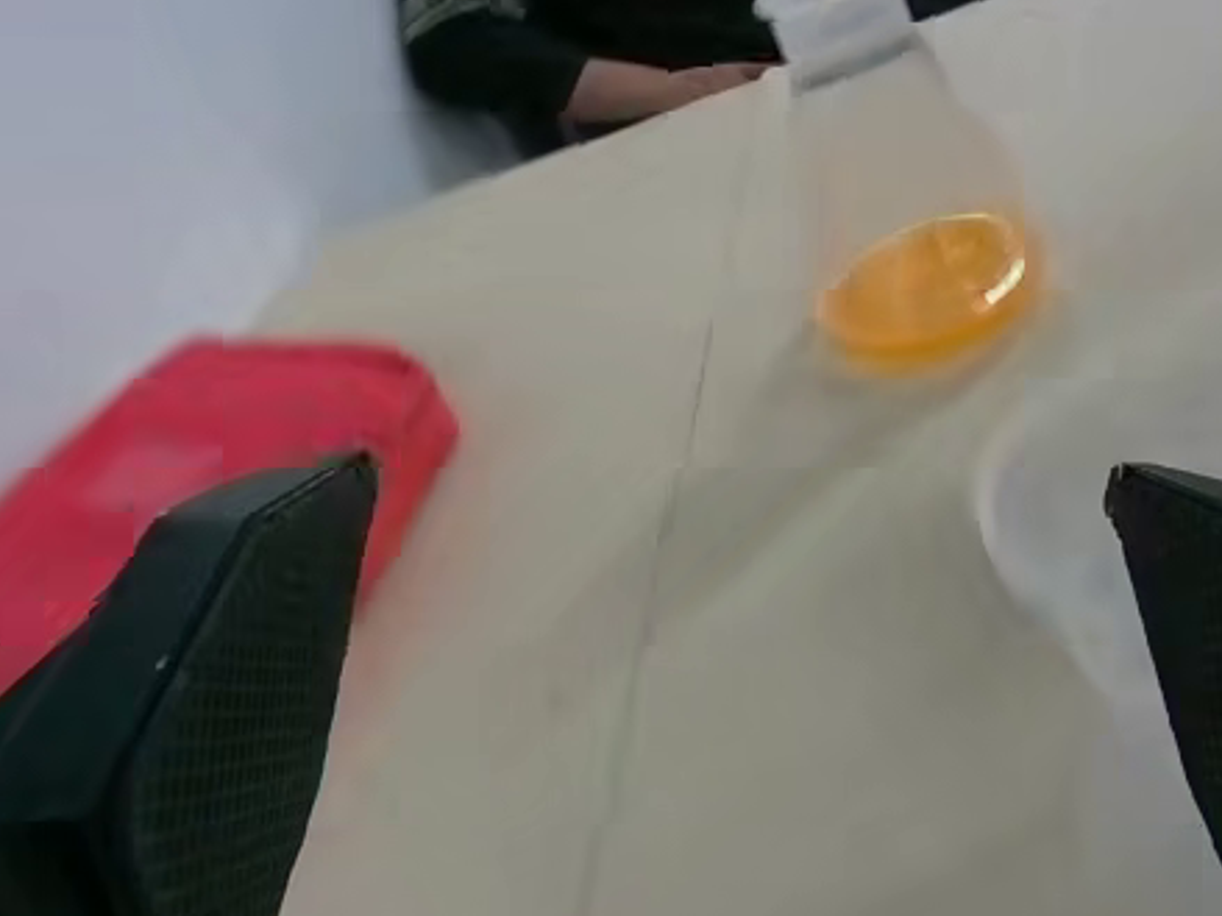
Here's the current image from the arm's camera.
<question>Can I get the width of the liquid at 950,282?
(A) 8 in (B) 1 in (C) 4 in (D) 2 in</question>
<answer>(D) 2 in</answer>
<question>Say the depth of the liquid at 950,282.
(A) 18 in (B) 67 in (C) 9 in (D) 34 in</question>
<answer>(A) 18 in</answer>
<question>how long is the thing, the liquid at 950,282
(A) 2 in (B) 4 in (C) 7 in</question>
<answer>(B) 4 in</answer>
